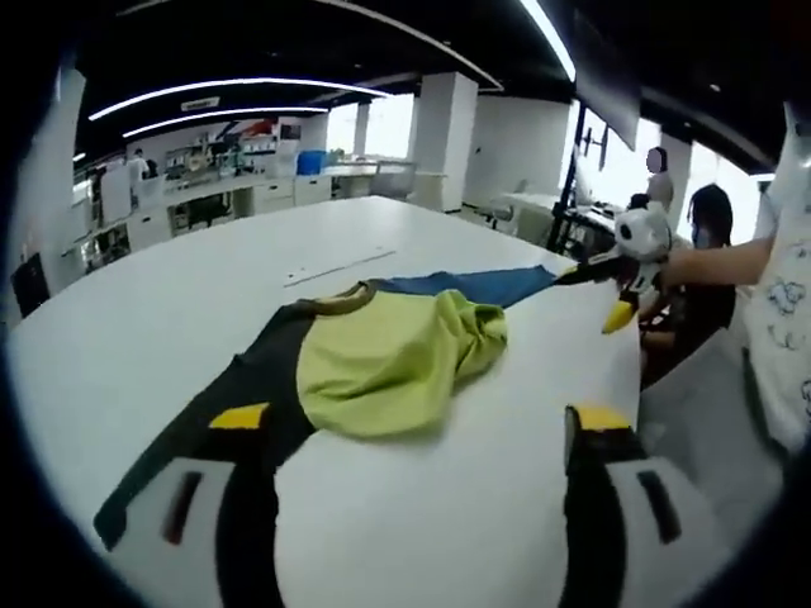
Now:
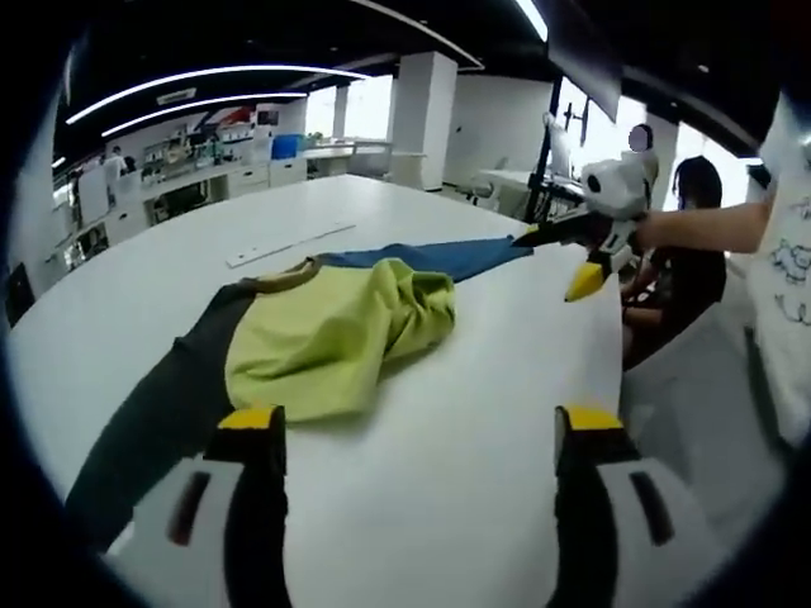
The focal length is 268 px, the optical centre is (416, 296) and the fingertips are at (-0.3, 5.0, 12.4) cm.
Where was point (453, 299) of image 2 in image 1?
[505, 328]
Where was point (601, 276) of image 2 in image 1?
[630, 313]
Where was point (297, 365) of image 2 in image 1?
[373, 385]
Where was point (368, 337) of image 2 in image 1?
[435, 360]
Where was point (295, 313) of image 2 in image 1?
[359, 336]
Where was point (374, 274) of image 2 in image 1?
[438, 303]
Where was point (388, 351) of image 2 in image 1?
[456, 374]
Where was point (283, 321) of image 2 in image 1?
[346, 343]
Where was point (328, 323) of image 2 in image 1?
[407, 347]
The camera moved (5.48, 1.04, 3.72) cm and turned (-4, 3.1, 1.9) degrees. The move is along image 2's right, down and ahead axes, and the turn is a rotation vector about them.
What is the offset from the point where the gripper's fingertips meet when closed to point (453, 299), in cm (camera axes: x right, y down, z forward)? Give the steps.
Same point in image 1: (505, 328)
Lens distortion: too large to triangulate
Depth by eye ≈ 29.3 cm
Right of the camera = (x − centre x) × depth ÷ focal length = (453 − 416) × 29.3 ÷ 268 = 4.0 cm
Down from the camera = (y − centre y) × depth ÷ focal length = (299 − 296) × 29.3 ÷ 268 = 0.3 cm
Offset = (right, down, depth) − fingertips = (4.0, 0.3, 29.3) − (-0.3, 5.0, 12.4) = (4.3, -4.7, 16.9) cm
Is that point where the fingertips would close? no
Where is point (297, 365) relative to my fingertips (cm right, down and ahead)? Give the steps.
Same point in image 1: (373, 385)
Lens distortion: too large to triangulate
Depth by eye ≈ 22.4 cm
Right of the camera ≈ -11.1 cm
Down from the camera ≈ 6.4 cm
Offset = (right, down, depth) − fingertips = (-11.1, 6.4, 22.4) − (-0.3, 5.0, 12.4) = (-10.8, 1.4, 10.0) cm
Is that point where the fingertips would close? no
